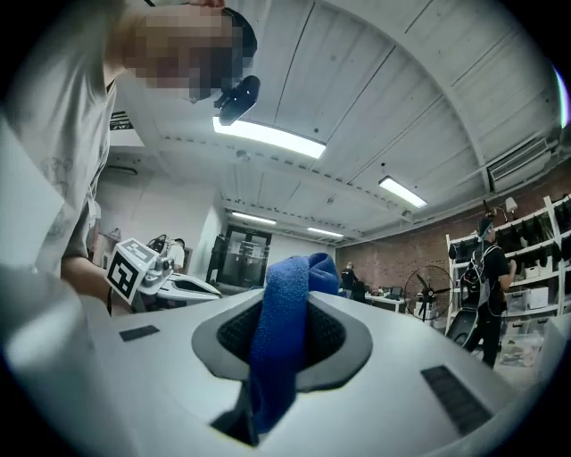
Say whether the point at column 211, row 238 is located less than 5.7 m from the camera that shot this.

yes

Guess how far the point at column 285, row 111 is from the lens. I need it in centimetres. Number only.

129

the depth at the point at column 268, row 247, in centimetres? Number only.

533

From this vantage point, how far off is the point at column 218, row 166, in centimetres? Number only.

237

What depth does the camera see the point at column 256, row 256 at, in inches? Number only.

205

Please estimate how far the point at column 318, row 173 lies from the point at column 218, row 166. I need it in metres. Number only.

1.90

